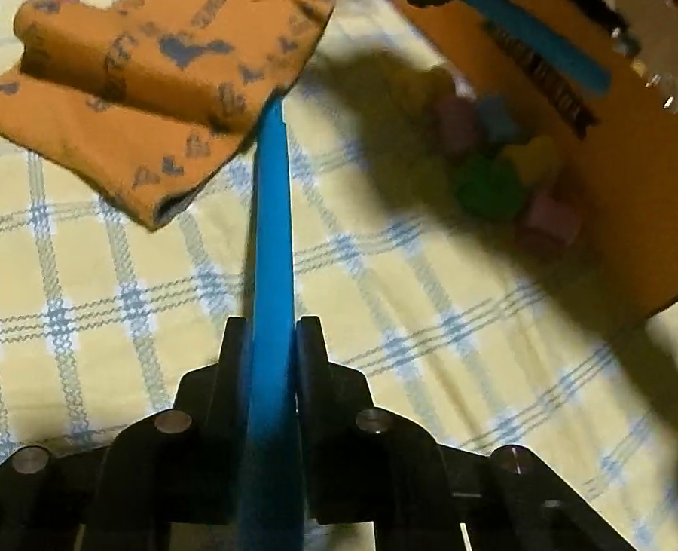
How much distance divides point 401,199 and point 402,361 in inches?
3.01

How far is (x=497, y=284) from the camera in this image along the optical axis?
0.206m

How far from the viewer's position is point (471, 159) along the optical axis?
22.6 centimetres

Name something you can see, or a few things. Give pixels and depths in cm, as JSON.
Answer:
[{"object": "folded orange cloth", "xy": [154, 82], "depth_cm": 17.0}, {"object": "open orange cardboard box", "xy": [652, 150], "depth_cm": 18.1}]

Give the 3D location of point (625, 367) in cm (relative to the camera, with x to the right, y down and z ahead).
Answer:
(15.1, 5.2, 20.8)

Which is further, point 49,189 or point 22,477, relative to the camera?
point 49,189

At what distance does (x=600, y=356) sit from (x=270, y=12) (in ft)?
0.841

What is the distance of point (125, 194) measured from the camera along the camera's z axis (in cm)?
16.0

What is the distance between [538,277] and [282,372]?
6.05 inches

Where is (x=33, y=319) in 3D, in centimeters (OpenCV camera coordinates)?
(-10.8, 1.9, 14.1)

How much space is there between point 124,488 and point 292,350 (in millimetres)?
64

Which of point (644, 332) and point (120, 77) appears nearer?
point (120, 77)

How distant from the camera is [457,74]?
0.278 metres

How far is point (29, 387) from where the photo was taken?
13.1 centimetres

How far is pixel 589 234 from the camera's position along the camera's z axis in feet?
0.774

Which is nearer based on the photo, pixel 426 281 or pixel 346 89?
pixel 426 281

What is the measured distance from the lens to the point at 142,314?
0.509 ft

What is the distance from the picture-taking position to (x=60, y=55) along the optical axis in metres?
0.164
